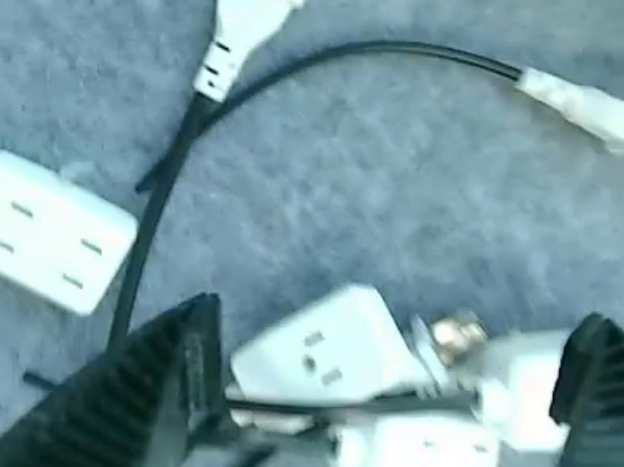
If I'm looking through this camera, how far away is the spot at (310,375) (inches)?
The spot at (310,375) sits about 8.3 inches away.
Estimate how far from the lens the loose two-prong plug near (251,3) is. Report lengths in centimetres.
Looks like 19.9 centimetres.
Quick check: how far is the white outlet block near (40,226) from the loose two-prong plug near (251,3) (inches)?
Somewhere around 3.4 inches.
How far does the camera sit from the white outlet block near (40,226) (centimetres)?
I'd estimate 19.8 centimetres.
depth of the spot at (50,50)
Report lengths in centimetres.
Estimated at 20.1 centimetres.
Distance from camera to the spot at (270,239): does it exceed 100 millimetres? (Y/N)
Y.
